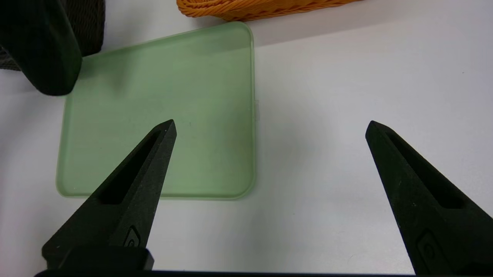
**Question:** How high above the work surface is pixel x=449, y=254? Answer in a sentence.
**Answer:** It's 25.1 cm up.

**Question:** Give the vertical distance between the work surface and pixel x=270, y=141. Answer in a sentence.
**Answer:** It's 0.0 cm up.

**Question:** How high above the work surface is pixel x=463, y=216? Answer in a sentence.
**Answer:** Its height is 24.7 cm.

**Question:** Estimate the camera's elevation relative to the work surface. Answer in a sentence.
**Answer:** It's 33.3 cm up.

